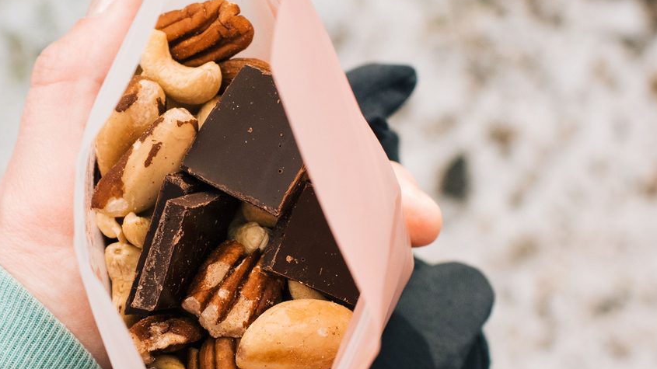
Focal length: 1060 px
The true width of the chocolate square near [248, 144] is 2.7 centimeters.
